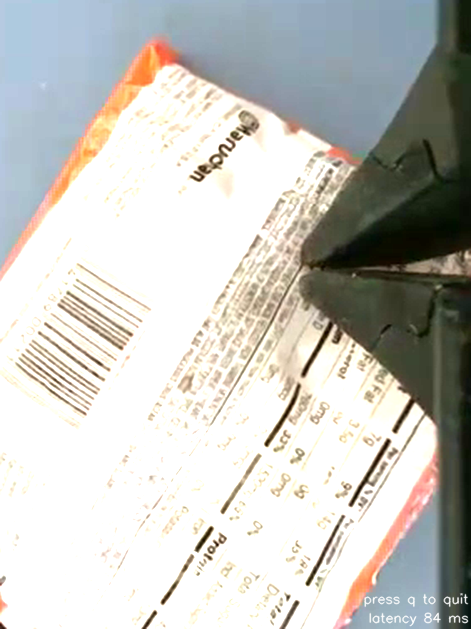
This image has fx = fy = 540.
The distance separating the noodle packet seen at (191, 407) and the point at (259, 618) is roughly 40 millimetres.
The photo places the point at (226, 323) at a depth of 105 millimetres.
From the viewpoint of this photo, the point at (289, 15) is 131 millimetres away.
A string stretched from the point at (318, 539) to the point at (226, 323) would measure 44 millimetres.
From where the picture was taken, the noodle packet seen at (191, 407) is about 103 millimetres away.
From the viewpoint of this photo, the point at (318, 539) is 100 millimetres away.
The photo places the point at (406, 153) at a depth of 65 millimetres.
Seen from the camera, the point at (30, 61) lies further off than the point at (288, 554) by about 45 millimetres.
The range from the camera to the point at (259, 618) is 98 millimetres.
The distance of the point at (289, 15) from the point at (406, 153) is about 85 millimetres.
